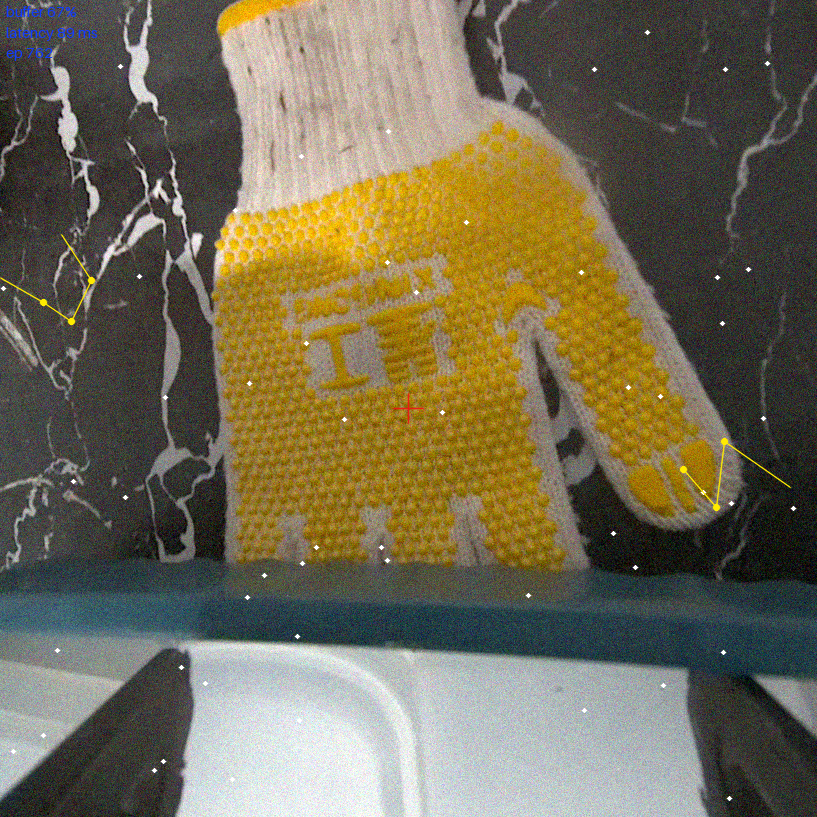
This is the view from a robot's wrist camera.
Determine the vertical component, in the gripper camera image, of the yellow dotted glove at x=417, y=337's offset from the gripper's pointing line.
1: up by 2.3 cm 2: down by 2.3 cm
1

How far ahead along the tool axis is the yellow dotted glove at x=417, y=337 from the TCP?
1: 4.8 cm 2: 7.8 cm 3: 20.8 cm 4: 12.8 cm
2

